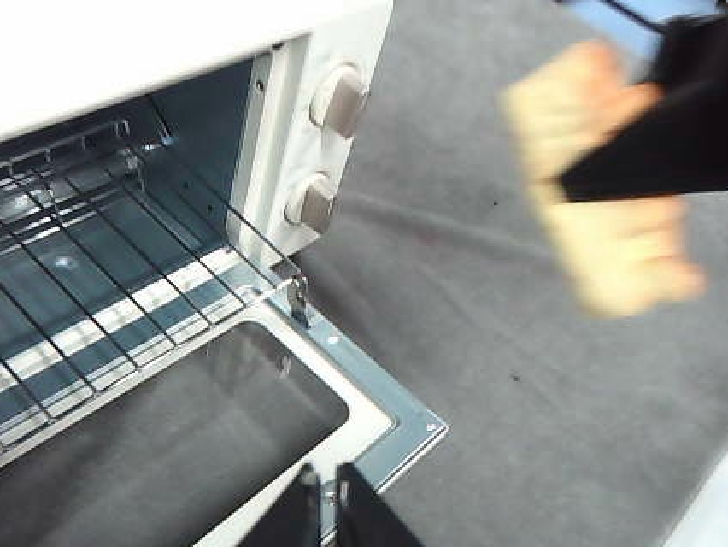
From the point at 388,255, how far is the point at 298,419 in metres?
0.169

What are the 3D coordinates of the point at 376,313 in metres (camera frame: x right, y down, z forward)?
(0.009, 0.028, 0.541)

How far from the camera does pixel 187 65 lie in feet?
1.056

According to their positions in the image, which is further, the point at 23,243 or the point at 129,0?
the point at 23,243

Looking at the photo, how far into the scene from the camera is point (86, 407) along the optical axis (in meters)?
0.413

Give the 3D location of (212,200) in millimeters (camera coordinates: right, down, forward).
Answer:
(-87, -42, 445)

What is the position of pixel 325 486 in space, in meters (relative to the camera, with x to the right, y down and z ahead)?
(-0.005, 0.030, 0.108)

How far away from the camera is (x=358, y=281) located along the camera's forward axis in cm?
55.8

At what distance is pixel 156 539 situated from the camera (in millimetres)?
387

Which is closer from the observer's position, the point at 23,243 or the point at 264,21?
the point at 264,21

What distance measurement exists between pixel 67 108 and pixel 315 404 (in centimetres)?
24.9

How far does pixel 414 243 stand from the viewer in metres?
0.601

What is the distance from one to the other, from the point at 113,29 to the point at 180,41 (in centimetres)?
2.7

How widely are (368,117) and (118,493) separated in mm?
418

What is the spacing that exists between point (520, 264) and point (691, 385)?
0.151m

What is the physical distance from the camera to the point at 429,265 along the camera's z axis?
58.9 centimetres

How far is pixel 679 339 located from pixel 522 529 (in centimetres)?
23.4

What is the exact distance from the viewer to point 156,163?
47.8cm

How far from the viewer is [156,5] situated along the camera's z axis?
341 millimetres

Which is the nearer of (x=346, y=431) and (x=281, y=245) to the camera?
(x=346, y=431)

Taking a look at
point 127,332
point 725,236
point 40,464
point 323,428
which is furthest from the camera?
point 725,236

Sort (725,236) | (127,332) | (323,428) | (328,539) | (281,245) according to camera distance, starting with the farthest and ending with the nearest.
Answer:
1. (725,236)
2. (281,245)
3. (323,428)
4. (127,332)
5. (328,539)

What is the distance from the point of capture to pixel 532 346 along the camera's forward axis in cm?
55.8
